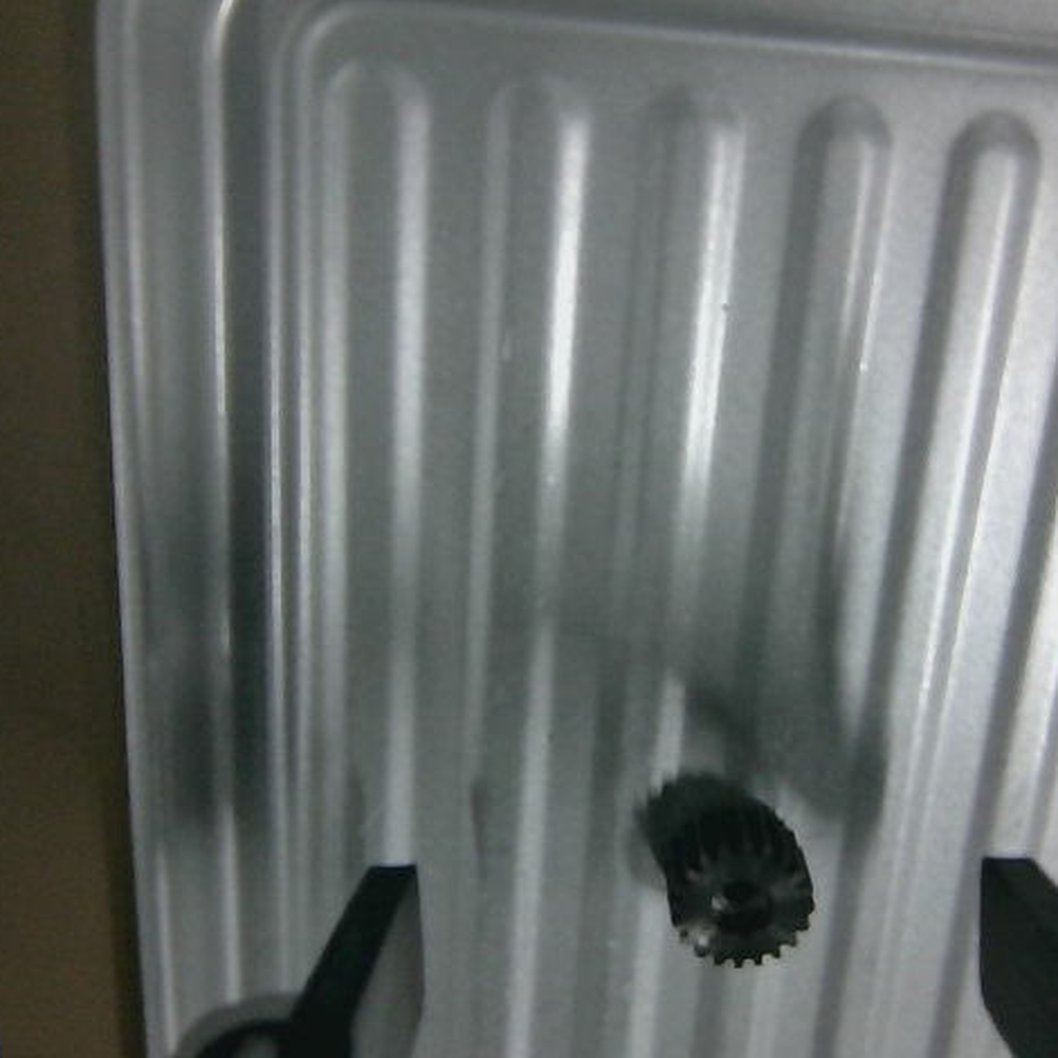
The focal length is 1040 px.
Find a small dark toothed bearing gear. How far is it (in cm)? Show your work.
Position in the image: (735, 868)
Edges: (702, 775), (761, 961)
Apparent span = sqrt((761 - 702)**2 + (961 - 775)**2) = 195 px
Physical span ~ 2.8 cm
Depth = focal length * physical span / apparent span = 1040 * 2.8 / 195 = 14.9 cm
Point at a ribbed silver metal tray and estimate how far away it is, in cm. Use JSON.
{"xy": [800, 400], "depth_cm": 14.6}
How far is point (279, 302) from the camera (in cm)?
13.8
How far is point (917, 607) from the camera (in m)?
0.156
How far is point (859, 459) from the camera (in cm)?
14.9
